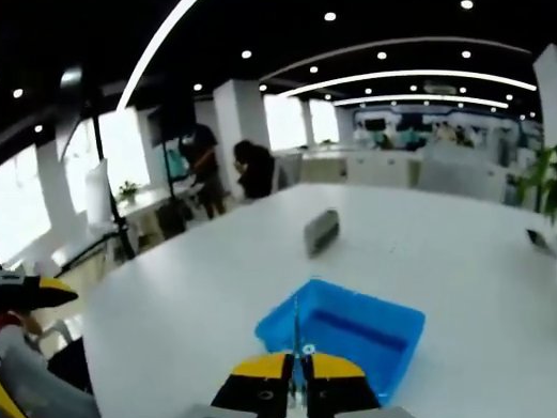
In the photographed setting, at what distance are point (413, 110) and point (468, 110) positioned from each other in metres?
1.521

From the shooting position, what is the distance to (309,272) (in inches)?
16.89

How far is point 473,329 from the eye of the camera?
0.193 m

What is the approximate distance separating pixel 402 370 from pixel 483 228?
0.579m

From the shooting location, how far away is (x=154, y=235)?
270.6cm

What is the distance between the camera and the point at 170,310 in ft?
1.206

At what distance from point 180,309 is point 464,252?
61.2cm

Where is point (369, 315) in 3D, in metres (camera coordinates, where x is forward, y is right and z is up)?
(0.253, 0.117, -0.137)

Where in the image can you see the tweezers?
[295, 336]

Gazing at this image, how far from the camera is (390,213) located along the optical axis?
0.661 metres

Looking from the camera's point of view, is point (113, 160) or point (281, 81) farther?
point (281, 81)

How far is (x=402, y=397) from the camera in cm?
14.9

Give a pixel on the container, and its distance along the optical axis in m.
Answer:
(346, 336), 0.256 m

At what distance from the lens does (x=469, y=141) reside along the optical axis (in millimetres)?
3649

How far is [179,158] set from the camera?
5.698ft

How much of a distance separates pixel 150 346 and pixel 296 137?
19.965ft

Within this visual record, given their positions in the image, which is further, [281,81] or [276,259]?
[281,81]

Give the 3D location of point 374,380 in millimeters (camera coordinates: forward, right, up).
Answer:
(181, 105, -187)

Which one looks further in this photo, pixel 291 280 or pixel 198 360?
pixel 291 280
